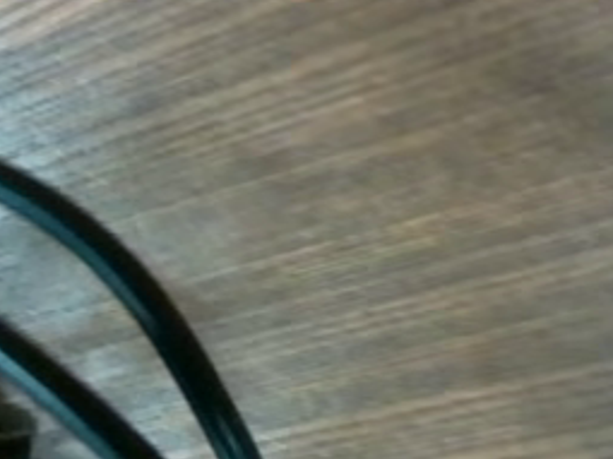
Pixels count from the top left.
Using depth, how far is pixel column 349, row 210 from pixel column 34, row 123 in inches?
2.4 inches
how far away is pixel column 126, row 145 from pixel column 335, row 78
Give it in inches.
1.6 inches
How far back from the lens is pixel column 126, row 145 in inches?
5.6 inches
